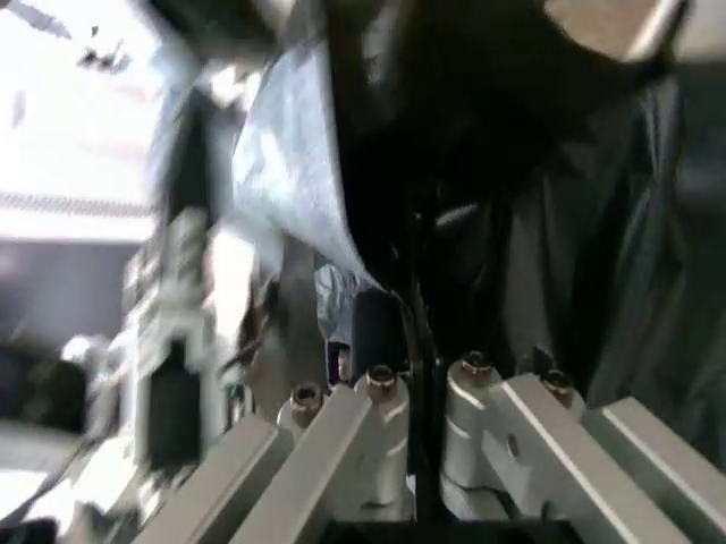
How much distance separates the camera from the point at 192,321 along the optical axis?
208mm

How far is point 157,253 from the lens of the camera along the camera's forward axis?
20.1 cm

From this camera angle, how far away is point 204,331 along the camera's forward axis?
0.21 meters
